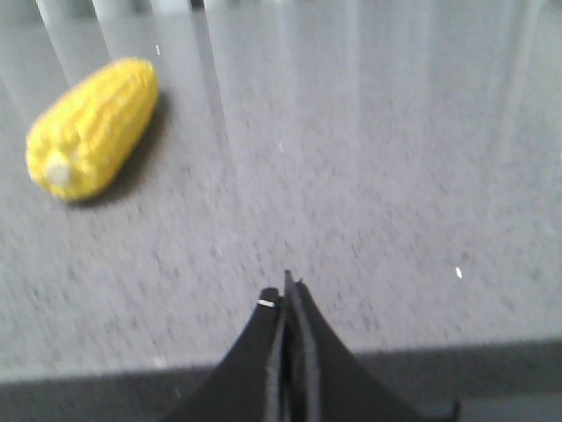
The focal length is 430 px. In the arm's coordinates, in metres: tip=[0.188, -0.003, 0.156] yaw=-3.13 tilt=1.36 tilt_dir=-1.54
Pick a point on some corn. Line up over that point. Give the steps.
Corn: pixel (81, 141)
Going straight down, the gripper lands: below the image
Error right in the image ~ -0.114 m
Error up in the image ~ 0.141 m
Image right, in the arm's axes = (cos(yaw), sin(yaw)) = (cos(-3.13), sin(-3.13)) = (-1.000, -0.012)
Image up, in the arm's axes = (-sin(yaw), cos(yaw)) = (0.012, -1.000)
Move = error right * image right + error up * image up = -0.114 * (-1.000, -0.012) + 0.141 * (0.012, -1.000) = (0.116, -0.140) m
Target = tip + move = (0.188, -0.003) + (0.116, -0.140) = (0.304, -0.143) m
Distance to move = sqrt(0.116**2 + (-0.140)**2) = 0.182 m
Already lined up (within 0.02 m)? 0.182 >= 0.02, so no
